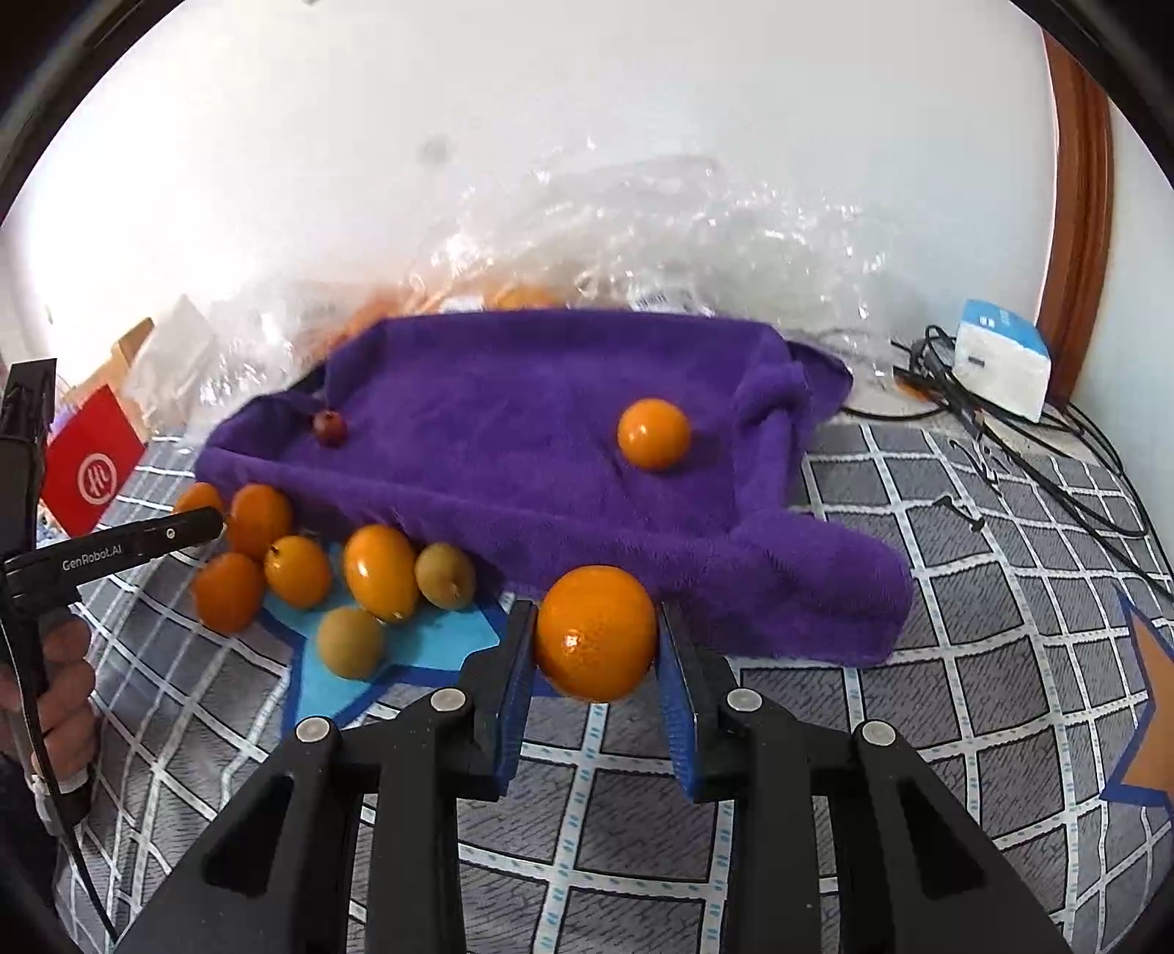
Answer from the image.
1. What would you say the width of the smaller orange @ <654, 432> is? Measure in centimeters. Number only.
3.4
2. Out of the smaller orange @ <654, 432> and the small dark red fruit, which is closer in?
smaller orange
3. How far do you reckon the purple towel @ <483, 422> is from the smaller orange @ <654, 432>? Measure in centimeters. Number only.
11.2
